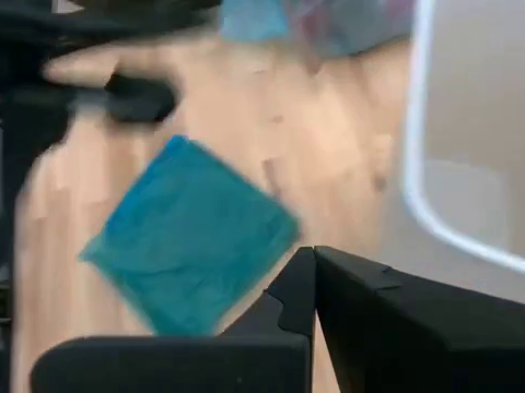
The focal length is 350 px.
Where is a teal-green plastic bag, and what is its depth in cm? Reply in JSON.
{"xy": [197, 235], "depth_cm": 45.6}
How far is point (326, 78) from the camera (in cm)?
53.5
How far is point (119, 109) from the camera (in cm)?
21.3
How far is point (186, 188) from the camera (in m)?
0.482
